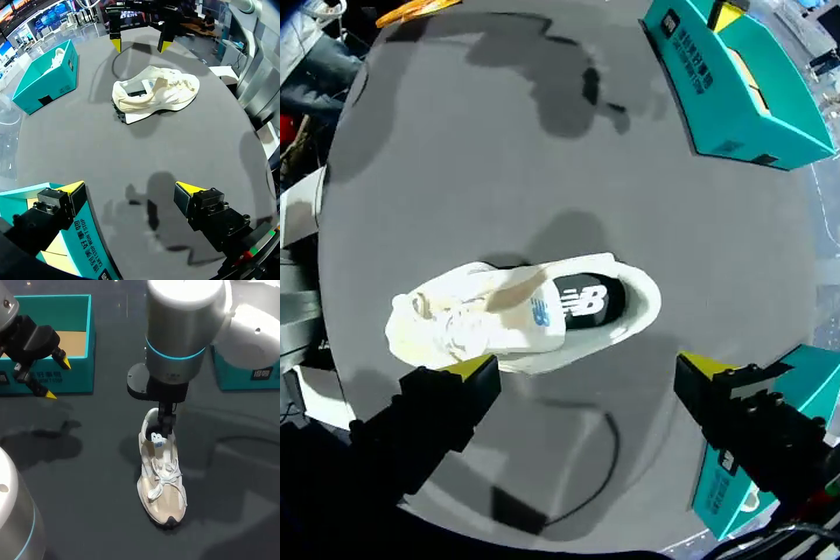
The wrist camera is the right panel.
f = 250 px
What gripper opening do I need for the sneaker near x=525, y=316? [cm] About 9.2 centimetres
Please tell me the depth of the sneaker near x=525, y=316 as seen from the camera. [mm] About 197 millimetres
